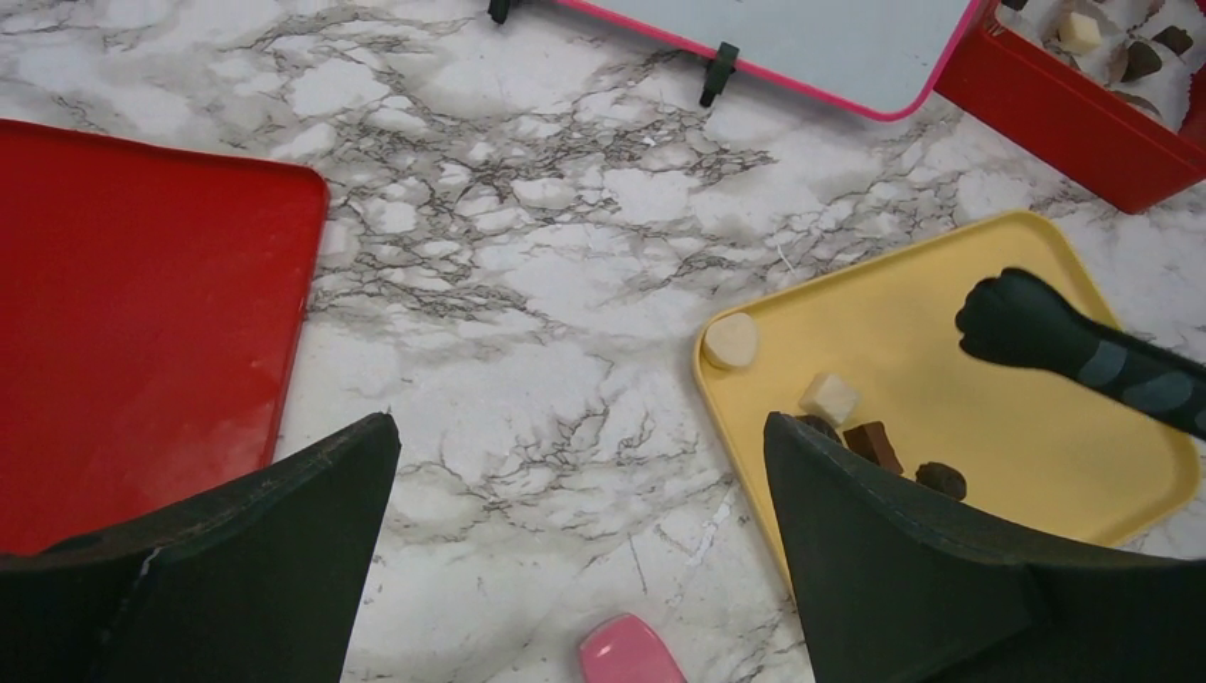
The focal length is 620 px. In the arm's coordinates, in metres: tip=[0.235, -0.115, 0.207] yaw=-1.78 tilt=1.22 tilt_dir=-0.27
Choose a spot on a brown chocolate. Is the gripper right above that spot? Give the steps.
Brown chocolate: at (872, 430)
Going straight down, the gripper lands at: (528, 506)
Offset right in the picture: about 0.196 m
Offset up in the picture: about 0.043 m
Picture right, in the arm's axes = (cos(yaw), sin(yaw)) = (cos(-1.78), sin(-1.78)) = (-0.208, -0.978)
Picture up, in the arm's axes = (-sin(yaw), cos(yaw)) = (0.978, -0.208)
Move = offset right * picture right + offset up * picture up = 0.196 * (-0.208, -0.978) + 0.043 * (0.978, -0.208) = (0.001, -0.201) m
New position = tip + move = (0.235, -0.115) + (0.001, -0.201) = (0.236, -0.316) m
Distance to move = sqrt(0.001^2 + (-0.201)^2) = 0.201 m
Lined up (within 0.02 m)? 0.201 >= 0.02, so no
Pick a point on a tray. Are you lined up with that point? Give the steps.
Tray: at (1078, 468)
Going straight down, the gripper lands at: (528, 506)
Offset right in the picture: about 0.355 m
Offset up in the picture: about 0.027 m
Picture right, in the arm's axes = (cos(yaw), sin(yaw)) = (cos(-1.78), sin(-1.78)) = (-0.208, -0.978)
Picture up, in the arm's axes = (-sin(yaw), cos(yaw)) = (0.978, -0.208)
Move = offset right * picture right + offset up * picture up = 0.355 * (-0.208, -0.978) + 0.027 * (0.978, -0.208) = (-0.047, -0.353) m
New position = tip + move = (0.235, -0.115) + (-0.047, -0.353) = (0.188, -0.468) m
Distance to move = sqrt((-0.047)^2 + (-0.353)^2) = 0.356 m
Lined up (within 0.02 m)? 0.356 >= 0.02, so no
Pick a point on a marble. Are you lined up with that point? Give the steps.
Marble: at (566, 212)
Going straight down, the gripper lands at: (528, 506)
Offset right in the picture: about 0.016 m
Offset up in the picture: about 0.178 m
Picture right, in the arm's axes = (cos(yaw), sin(yaw)) = (cos(-1.78), sin(-1.78)) = (-0.208, -0.978)
Picture up, in the arm's axes = (-sin(yaw), cos(yaw)) = (0.978, -0.208)
Move = offset right * picture right + offset up * picture up = 0.016 * (-0.208, -0.978) + 0.178 * (0.978, -0.208) = (0.171, -0.053) m
New position = tip + move = (0.235, -0.115) + (0.171, -0.053) = (0.406, -0.168) m
Distance to move = sqrt(0.171^2 + (-0.053)^2) = 0.179 m
Lined up (within 0.02 m)? 0.179 >= 0.02, so no
